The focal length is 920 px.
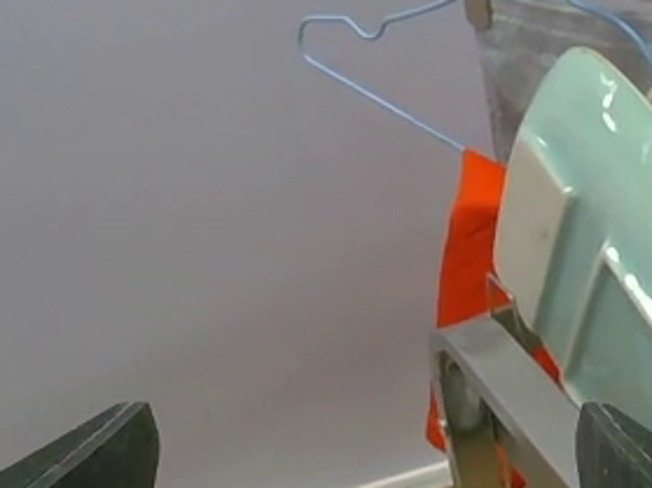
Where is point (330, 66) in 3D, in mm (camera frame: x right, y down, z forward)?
(5, -134, 707)

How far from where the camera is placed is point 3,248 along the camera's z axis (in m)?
0.73

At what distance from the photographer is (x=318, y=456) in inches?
33.93

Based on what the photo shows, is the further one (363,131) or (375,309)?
(375,309)

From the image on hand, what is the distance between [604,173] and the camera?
0.30 metres

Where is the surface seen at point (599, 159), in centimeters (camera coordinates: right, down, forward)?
(9.2, -2.8, 30.2)

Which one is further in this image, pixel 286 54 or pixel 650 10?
pixel 286 54

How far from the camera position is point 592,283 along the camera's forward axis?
304 mm

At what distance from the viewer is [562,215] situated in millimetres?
316

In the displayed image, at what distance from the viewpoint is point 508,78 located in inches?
23.46

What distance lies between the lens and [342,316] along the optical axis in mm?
803

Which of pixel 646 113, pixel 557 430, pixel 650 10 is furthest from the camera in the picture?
pixel 650 10

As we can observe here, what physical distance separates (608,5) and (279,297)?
0.39 metres

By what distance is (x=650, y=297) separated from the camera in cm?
27.6

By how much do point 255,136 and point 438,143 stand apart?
0.15m

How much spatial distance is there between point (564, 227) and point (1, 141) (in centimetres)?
50.2

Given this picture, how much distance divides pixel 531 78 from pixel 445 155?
0.594 ft

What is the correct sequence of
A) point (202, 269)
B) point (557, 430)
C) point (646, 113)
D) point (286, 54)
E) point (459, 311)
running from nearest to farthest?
point (557, 430)
point (646, 113)
point (459, 311)
point (286, 54)
point (202, 269)

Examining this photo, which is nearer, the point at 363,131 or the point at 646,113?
the point at 646,113

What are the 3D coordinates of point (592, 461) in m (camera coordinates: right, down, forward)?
(0.041, 0.033, 0.136)

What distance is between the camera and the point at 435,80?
0.72m

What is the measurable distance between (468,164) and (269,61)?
7.31 inches

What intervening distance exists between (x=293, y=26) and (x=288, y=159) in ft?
0.34
